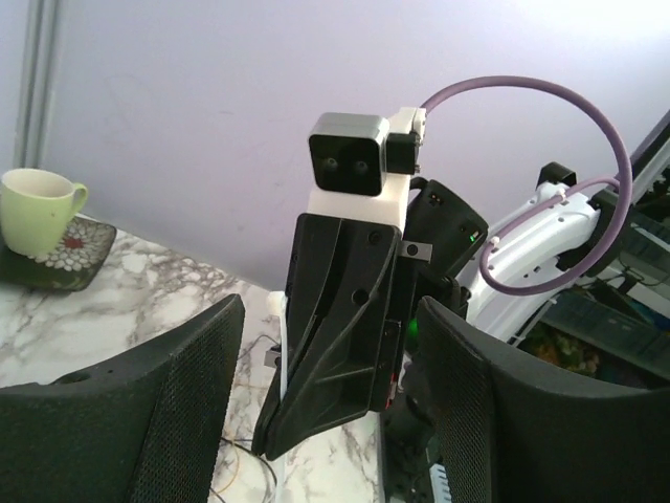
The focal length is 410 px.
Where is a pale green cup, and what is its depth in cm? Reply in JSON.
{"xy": [40, 201], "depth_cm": 53.2}
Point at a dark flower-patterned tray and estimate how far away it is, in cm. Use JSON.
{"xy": [68, 269], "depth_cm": 58.9}
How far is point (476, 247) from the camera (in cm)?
29.7
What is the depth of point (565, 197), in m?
0.42
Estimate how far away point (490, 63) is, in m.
0.68
